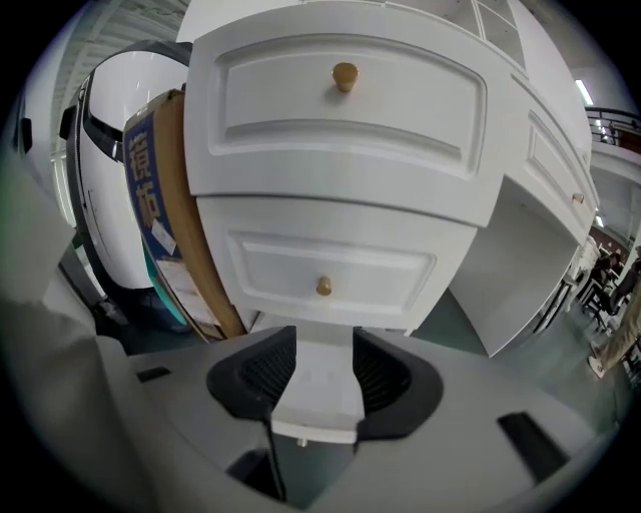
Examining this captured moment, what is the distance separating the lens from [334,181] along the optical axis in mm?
133

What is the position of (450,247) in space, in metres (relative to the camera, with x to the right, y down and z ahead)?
(0.163, -0.010, 0.162)

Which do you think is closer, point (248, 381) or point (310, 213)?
point (248, 381)

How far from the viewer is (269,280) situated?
8.83 inches

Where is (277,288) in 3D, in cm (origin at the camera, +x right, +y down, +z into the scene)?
(-7.3, 5.2, 23.2)

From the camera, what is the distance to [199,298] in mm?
253

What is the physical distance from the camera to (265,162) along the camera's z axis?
0.129 m

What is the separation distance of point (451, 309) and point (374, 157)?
2.998 ft

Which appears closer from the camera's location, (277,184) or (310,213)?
(277,184)

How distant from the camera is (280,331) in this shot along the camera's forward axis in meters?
0.096

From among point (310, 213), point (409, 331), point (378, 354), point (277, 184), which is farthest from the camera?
point (409, 331)

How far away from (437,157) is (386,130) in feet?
0.181

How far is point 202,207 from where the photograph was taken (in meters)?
0.170

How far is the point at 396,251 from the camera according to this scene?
0.178m

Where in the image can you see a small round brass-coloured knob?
[346, 74]

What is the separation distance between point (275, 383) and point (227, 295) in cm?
24.8

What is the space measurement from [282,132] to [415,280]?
23.8 cm

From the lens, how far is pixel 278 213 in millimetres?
165
